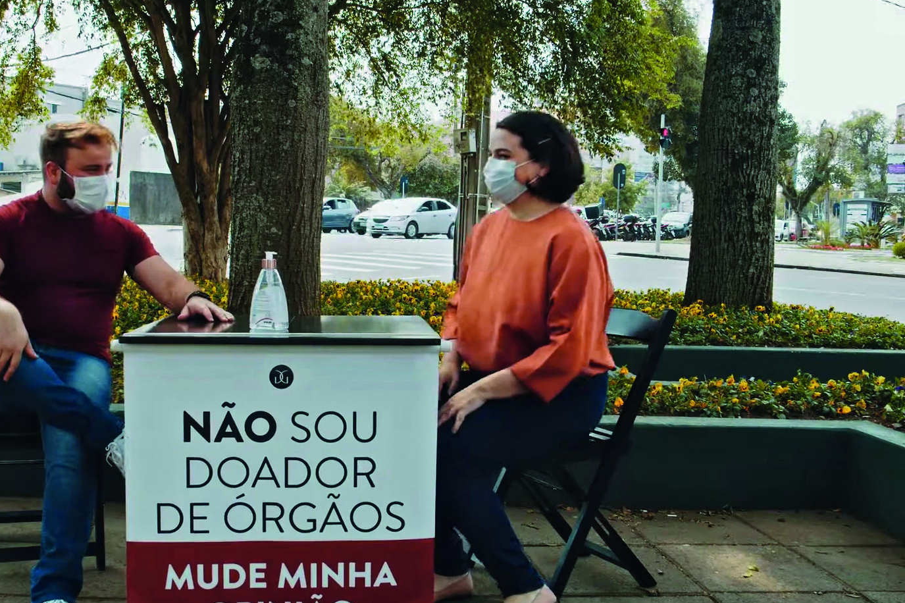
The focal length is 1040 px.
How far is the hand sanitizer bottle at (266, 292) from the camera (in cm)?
326.0
